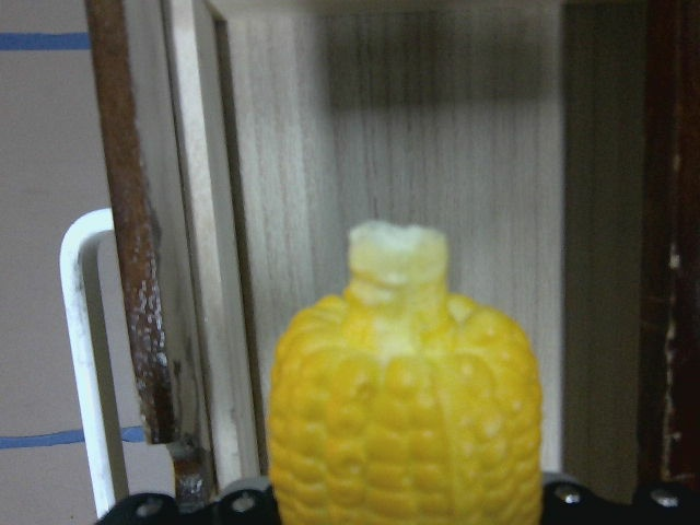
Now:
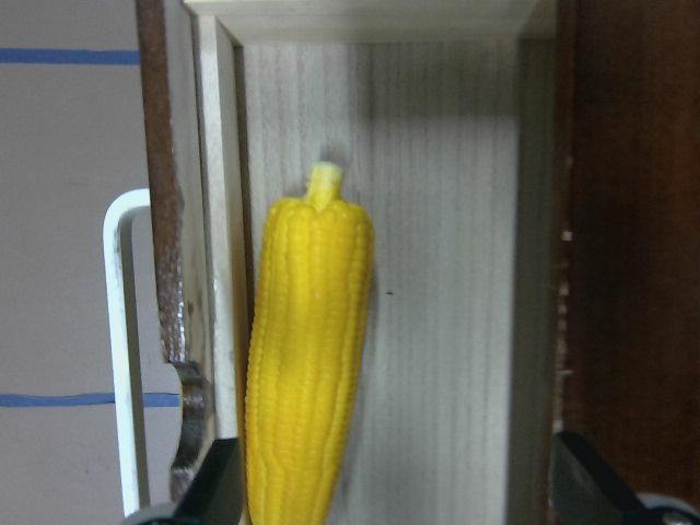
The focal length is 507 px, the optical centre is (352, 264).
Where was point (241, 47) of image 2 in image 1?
[224, 22]
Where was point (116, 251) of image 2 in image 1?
[78, 289]
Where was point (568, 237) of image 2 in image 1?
[675, 263]
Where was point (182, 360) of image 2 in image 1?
[171, 439]
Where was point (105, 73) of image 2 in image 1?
[63, 61]
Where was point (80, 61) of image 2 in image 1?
[33, 48]
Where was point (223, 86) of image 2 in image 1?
[205, 73]
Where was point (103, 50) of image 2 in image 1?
[59, 34]
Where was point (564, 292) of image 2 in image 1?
[671, 335]
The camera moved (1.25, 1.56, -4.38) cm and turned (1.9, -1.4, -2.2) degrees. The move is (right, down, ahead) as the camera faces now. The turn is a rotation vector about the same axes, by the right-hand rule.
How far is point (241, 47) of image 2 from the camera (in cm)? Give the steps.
Match in image 1: (224, 22)
Lens distortion: small
With the camera's turn undone = (224, 22) rotated by (-1.9, 1.4, 2.2) degrees = (248, 39)
Shift in y = 39 - 47 = -8 px, too small to triangulate
Estimated depth ≈ 23.6 cm
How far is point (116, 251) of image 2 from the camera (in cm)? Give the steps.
Match in image 1: (78, 289)
Lens distortion: small
With the camera's turn undone = (78, 289) rotated by (-1.9, 1.4, 2.2) degrees = (92, 295)
Shift in y = 295 - 251 = 44 px
Pixels from centre = 295 - 264 = 31 px
Depth = (focal length * move down - pixels from centre * move ahead) / shift = (507 * 1.56 - 31 * (-4.38)) / 44 = (790.92 - (-135.78)) / 44 = 926.7 / 44 = 21.1 cm
